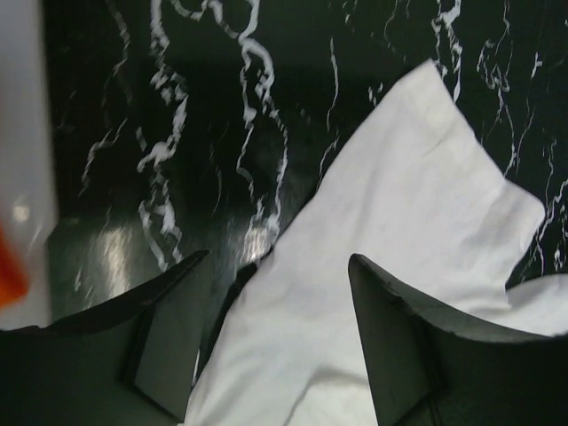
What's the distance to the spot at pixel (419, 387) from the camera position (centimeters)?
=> The depth is 7.4 cm.
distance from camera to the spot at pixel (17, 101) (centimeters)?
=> I'd estimate 17.4 cm.
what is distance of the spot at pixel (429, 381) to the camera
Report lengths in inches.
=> It's roughly 2.7 in from the lens.
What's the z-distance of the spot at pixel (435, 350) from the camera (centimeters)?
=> About 6.7 cm from the camera.
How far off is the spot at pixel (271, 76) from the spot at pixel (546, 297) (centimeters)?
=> My estimate is 30.6 cm.
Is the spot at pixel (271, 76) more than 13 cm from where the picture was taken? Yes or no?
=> Yes.
